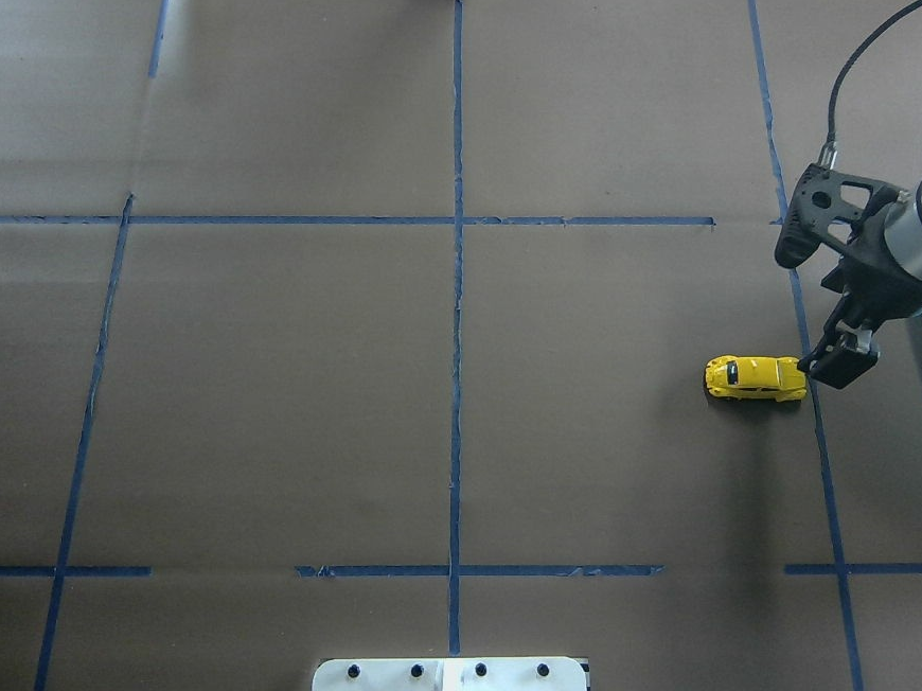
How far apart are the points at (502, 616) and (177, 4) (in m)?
0.88
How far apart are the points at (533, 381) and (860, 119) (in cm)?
55.2
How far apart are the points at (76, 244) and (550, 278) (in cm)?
56.7
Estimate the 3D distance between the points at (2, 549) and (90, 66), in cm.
60.6
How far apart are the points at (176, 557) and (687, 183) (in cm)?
72.2
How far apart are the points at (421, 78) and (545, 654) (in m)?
0.70
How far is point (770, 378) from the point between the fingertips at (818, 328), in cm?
11.3
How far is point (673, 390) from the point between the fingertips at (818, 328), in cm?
18.0
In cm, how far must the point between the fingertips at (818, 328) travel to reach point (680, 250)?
22.6
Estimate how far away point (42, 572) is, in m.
0.75
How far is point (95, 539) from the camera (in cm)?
76.2
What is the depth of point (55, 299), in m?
0.86
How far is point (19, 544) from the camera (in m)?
0.76
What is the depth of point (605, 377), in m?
0.83
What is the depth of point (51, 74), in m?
0.97
